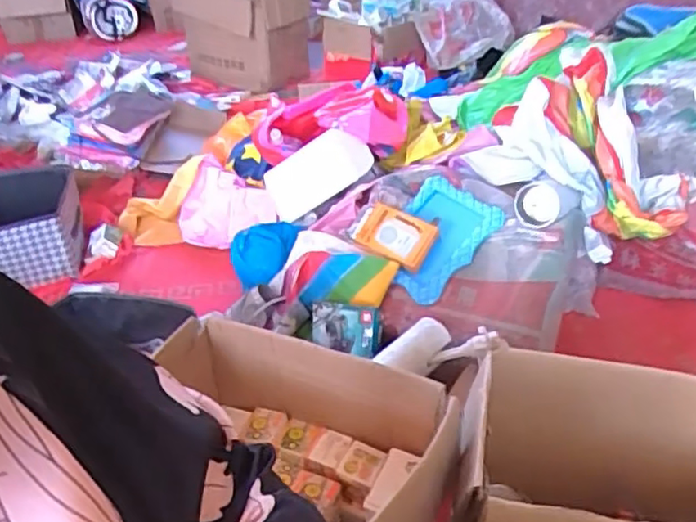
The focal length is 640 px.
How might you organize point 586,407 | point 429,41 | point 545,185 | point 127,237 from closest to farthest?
point 586,407
point 545,185
point 127,237
point 429,41

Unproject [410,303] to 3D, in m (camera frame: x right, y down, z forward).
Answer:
(0.111, 0.074, 1.139)

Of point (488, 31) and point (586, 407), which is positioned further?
point (488, 31)

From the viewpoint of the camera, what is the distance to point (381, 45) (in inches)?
104.02

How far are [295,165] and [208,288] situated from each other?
36.2 cm

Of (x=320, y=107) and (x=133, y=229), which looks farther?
(x=133, y=229)

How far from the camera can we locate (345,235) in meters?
1.226

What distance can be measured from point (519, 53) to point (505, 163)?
14.51 inches

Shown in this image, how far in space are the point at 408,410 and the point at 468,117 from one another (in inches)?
37.83

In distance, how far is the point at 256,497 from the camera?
0.315 meters

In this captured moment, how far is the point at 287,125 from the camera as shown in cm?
153.4

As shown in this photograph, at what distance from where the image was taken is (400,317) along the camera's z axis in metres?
1.134

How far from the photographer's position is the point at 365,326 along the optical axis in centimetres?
113.2

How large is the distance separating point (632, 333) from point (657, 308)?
0.245 ft

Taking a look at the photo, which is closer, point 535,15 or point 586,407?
point 586,407

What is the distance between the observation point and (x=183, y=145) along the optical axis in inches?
83.59

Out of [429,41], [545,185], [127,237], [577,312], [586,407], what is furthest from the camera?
[429,41]

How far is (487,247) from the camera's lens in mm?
1149

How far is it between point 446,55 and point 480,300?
1.692m

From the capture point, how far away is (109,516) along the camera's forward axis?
0.605 ft

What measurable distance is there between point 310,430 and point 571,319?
2.364 feet

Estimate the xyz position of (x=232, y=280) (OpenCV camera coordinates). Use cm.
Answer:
(-27.5, 4.6, 152.2)

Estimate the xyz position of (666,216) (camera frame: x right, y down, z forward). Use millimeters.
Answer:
(507, -71, 1035)
